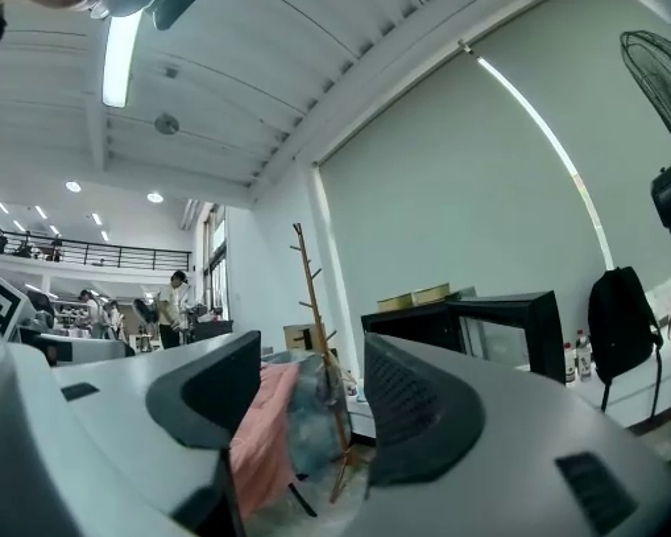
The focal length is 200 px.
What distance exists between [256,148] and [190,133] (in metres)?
0.73

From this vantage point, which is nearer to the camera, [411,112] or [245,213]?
[411,112]

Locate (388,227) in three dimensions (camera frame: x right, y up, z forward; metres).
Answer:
(0.389, 0.292, 1.424)

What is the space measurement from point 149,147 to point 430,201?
2707 millimetres

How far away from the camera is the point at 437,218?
1.19 metres

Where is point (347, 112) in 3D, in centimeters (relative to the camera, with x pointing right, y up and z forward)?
(13.2, 134.4, 143.2)

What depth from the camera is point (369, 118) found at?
143.7 cm

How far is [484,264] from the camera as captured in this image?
102.0 centimetres

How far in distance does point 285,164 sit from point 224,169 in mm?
832

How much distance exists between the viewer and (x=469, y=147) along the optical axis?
99.0 cm

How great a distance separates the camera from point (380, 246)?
1473 millimetres

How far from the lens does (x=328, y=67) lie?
116.7cm

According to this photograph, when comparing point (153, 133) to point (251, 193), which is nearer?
point (153, 133)

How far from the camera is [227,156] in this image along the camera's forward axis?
1.87 m

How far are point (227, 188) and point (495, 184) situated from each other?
2.79 m

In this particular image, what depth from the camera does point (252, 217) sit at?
2.58 meters
